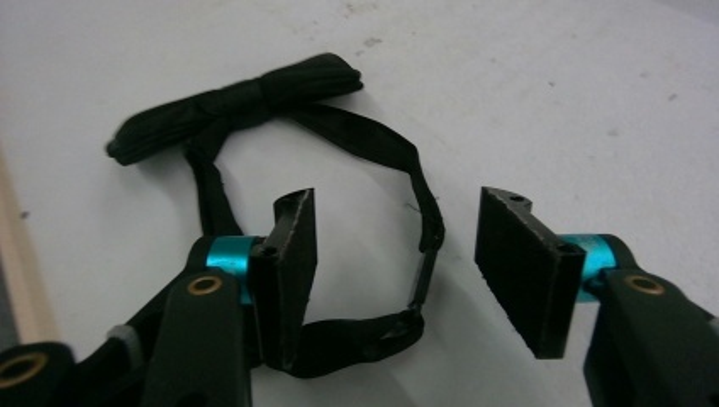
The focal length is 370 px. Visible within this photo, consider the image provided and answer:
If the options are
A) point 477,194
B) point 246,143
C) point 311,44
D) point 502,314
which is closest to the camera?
point 502,314

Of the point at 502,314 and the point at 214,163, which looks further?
the point at 214,163

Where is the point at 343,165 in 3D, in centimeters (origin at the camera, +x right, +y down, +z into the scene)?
(-0.6, -1.4, 14.2)

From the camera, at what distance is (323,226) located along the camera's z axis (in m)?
0.129

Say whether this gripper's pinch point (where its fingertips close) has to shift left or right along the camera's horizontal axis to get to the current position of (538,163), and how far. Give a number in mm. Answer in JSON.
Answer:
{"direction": "right", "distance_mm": 57}

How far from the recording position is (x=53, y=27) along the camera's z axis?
0.216m

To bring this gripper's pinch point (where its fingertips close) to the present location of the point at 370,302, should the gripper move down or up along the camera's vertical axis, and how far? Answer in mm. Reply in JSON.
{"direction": "down", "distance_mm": 24}

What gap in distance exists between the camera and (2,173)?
156mm

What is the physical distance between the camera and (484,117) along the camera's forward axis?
149 mm

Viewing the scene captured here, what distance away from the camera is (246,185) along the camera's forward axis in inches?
5.56

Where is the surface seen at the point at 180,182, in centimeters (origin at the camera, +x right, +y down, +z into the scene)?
(-7.0, -0.8, 14.5)

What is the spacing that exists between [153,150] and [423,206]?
0.105 m

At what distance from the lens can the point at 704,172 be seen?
128mm

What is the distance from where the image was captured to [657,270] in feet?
0.366

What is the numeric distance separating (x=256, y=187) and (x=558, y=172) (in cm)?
11.1

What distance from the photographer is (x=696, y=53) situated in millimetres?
160

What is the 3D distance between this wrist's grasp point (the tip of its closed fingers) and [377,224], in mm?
15

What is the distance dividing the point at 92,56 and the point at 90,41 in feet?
0.050

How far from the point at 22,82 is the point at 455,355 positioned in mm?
243

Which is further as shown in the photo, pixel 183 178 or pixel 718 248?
pixel 183 178

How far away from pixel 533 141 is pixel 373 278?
0.269ft

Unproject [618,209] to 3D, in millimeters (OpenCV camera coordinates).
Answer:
(87, 2, 123)

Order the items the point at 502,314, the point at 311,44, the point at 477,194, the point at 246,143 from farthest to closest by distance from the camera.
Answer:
the point at 311,44 → the point at 246,143 → the point at 477,194 → the point at 502,314

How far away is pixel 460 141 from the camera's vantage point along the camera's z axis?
0.472ft

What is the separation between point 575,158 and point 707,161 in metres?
0.044

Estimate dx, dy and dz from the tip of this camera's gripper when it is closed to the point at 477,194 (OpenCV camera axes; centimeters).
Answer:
(3.3, -1.0, 1.8)
